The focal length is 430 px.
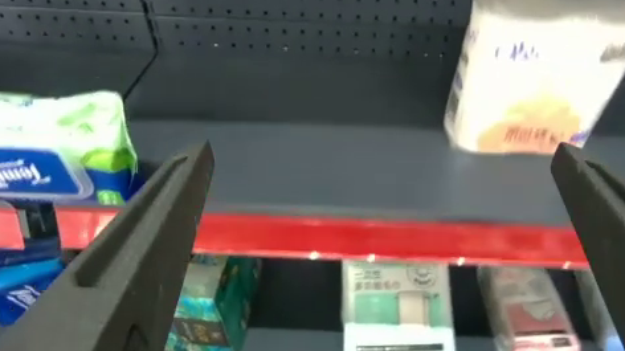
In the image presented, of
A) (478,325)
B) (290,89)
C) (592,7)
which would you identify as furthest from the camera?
(478,325)

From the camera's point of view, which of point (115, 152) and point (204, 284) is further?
point (204, 284)

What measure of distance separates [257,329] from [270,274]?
107 mm

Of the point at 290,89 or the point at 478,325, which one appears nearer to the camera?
the point at 290,89

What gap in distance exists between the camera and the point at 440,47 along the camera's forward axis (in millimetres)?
604

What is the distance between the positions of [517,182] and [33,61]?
0.650 meters

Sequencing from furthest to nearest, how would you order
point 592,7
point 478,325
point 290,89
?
point 478,325 → point 290,89 → point 592,7

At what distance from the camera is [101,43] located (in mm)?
658

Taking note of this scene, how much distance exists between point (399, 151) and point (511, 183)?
12.1 cm

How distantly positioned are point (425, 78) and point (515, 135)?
17.9cm

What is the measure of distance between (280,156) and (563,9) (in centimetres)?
30.3

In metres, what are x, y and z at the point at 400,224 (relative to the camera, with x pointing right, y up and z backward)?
(0.082, -0.046, -0.399)

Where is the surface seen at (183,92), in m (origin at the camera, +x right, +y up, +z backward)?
(-0.166, 0.107, -0.578)

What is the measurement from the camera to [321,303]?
2.673 feet

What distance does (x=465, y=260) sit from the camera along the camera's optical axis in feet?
1.324

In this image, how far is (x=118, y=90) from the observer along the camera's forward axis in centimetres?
58.4

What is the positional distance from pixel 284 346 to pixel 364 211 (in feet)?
1.505

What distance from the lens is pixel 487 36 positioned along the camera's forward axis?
37.3cm

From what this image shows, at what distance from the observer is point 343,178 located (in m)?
0.444

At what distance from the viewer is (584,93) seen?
0.398 metres

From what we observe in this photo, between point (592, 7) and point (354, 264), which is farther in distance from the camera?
point (354, 264)

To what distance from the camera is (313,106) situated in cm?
54.3

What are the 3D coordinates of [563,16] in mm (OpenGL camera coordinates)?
(214, 136, -354)
